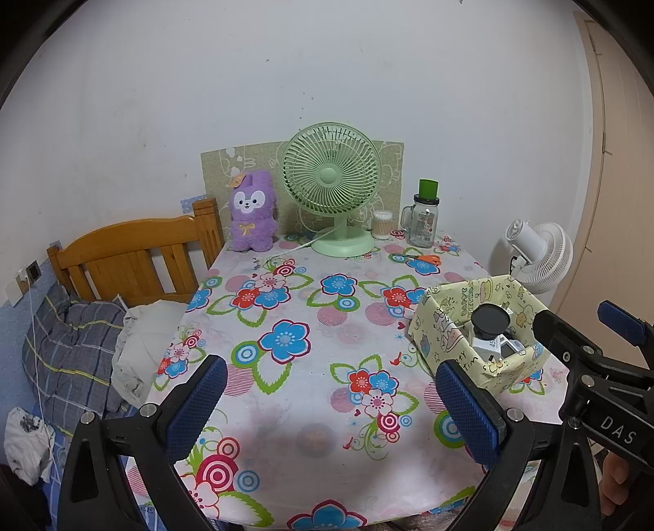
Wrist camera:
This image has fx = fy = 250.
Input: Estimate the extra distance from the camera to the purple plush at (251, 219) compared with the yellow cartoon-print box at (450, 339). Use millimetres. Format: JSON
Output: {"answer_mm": 350}
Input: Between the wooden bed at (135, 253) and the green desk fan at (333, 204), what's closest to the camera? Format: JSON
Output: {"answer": "green desk fan"}
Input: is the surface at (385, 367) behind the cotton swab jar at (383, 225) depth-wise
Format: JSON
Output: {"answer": false}
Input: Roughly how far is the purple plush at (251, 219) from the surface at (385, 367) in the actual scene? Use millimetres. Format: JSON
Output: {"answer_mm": 491}
